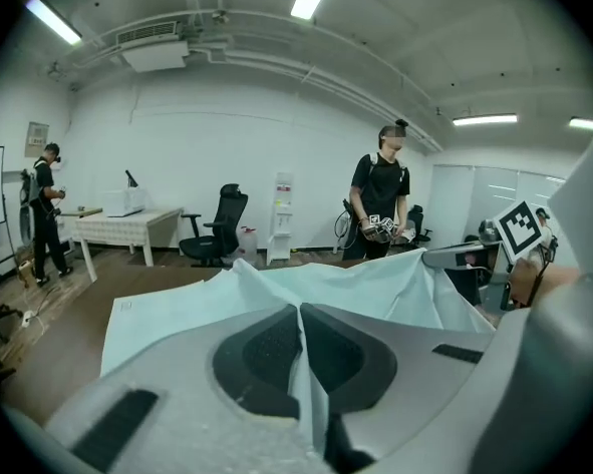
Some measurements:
is the point at column 157, row 213 nearer to camera compared to the point at column 319, row 239
(yes/no)
yes
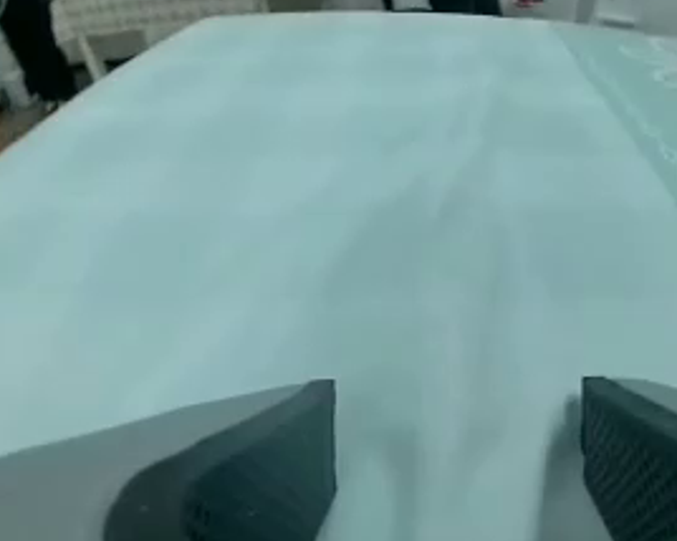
is the point at column 261, row 254 nearer to camera compared to the point at column 478, row 420
(yes/no)
no
